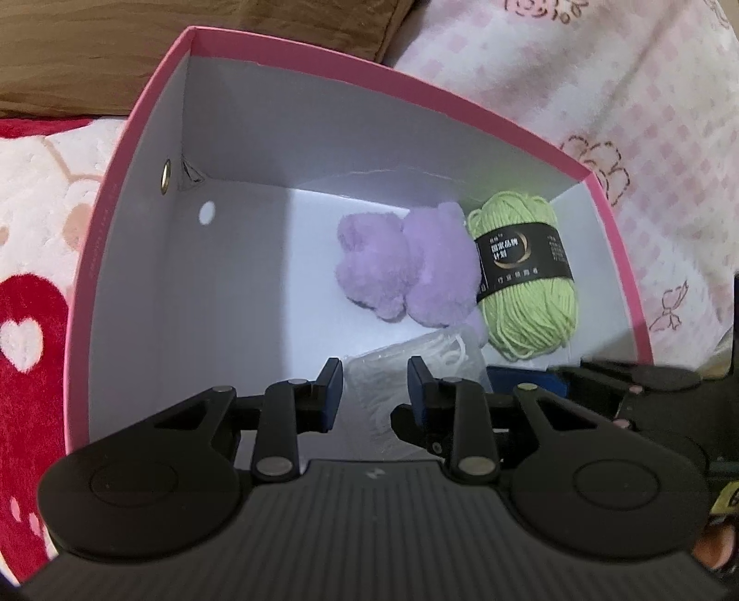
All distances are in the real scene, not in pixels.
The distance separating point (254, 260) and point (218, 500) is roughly 0.159 m.
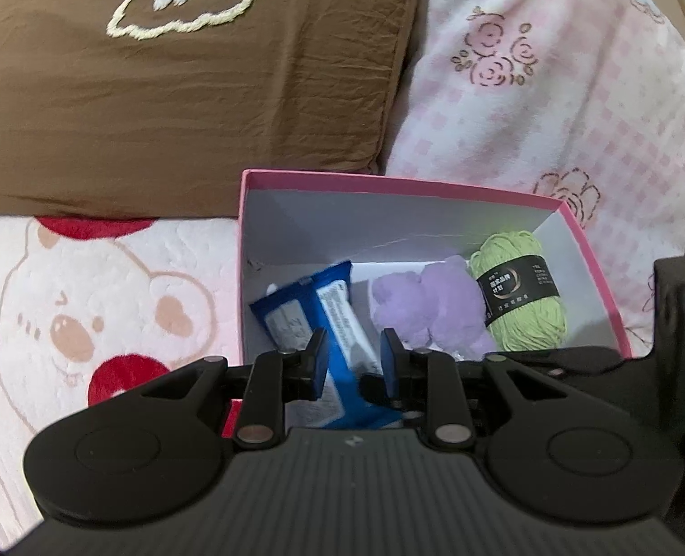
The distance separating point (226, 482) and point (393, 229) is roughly 0.229 m.
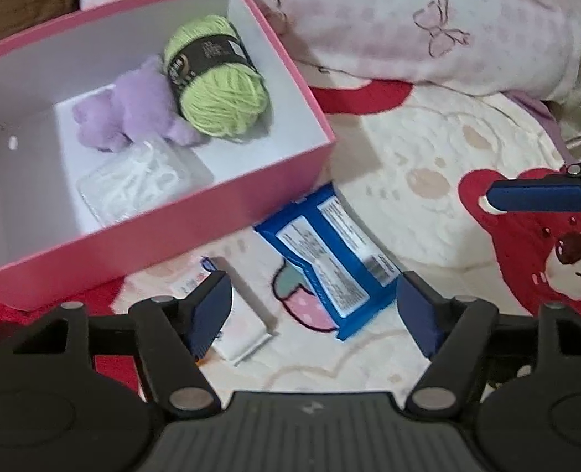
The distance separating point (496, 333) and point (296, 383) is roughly 0.255 m.
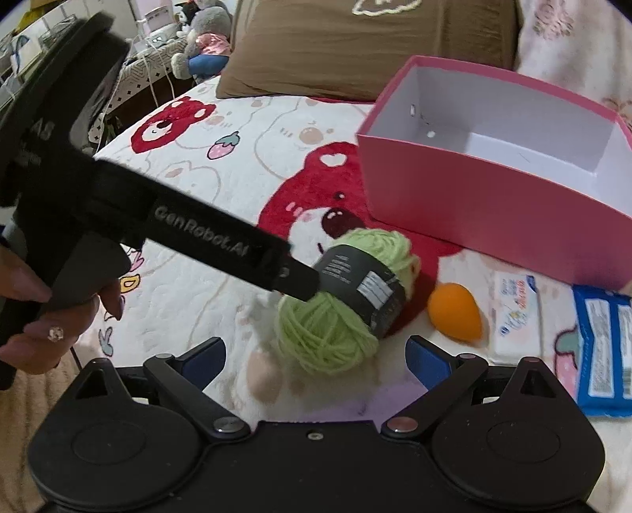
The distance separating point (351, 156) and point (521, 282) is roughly 0.257 m.
